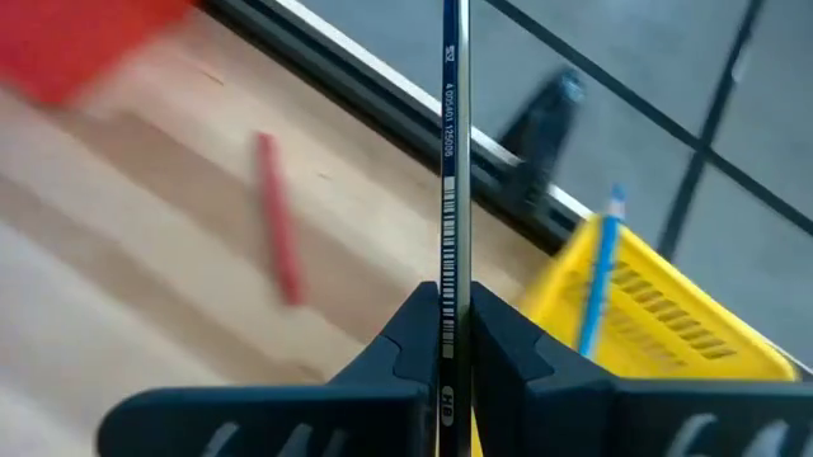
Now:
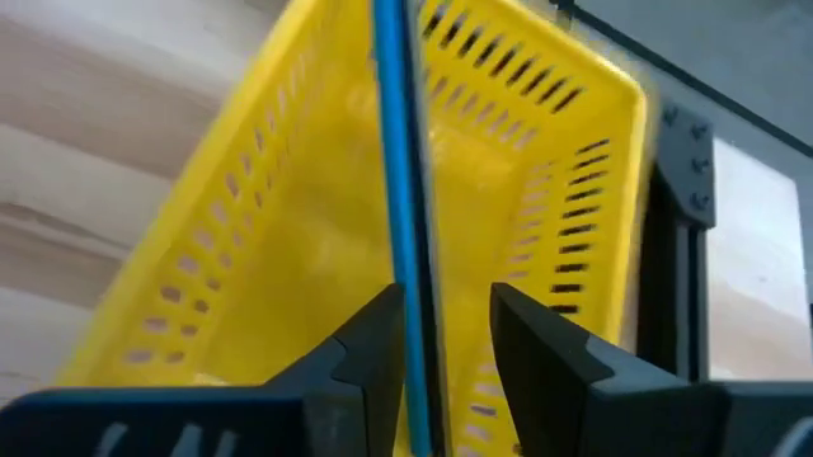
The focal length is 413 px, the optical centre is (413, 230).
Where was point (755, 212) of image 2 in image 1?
out of view
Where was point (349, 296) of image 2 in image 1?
out of view
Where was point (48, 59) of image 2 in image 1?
[344, 264]
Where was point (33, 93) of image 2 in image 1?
[332, 287]
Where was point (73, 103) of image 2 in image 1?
[351, 297]
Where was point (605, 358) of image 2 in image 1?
on the gripper
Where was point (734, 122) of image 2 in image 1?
out of view
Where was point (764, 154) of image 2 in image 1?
out of view
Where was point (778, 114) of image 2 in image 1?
out of view
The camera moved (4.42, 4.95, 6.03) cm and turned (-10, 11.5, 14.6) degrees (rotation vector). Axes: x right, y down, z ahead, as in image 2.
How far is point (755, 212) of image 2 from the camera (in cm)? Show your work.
Same point in image 1: out of view, so can't triangulate
Depth ~ 25.0 cm
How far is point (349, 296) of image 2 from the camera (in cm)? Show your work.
Same point in image 1: out of view, so can't triangulate
Depth ~ 14.4 cm
